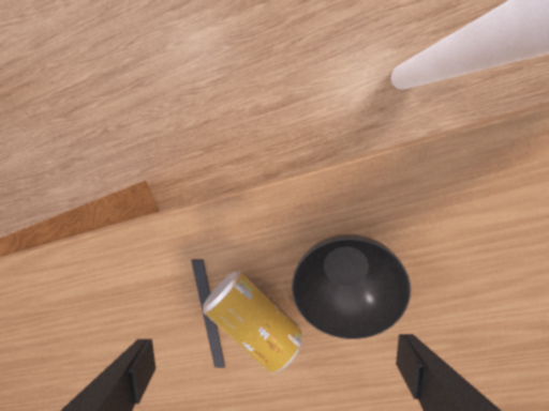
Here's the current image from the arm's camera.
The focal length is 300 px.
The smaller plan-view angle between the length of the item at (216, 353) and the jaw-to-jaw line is 84°.
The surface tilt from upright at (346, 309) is 38°.
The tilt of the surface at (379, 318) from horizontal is 72°.
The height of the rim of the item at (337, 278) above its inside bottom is 2 inches.
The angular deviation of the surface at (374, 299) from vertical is 40°.
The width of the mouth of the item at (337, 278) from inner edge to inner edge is 5 inches.
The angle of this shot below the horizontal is 70°.
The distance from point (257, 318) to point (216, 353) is 6 inches.
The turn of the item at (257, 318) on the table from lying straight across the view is 45°.
